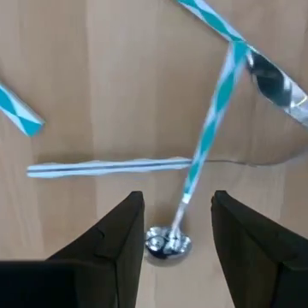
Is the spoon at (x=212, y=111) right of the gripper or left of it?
Right
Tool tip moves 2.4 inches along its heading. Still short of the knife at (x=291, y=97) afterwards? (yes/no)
Yes
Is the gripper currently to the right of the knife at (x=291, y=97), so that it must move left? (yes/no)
No
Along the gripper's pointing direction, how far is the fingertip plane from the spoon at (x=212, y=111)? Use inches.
About 2.8 inches
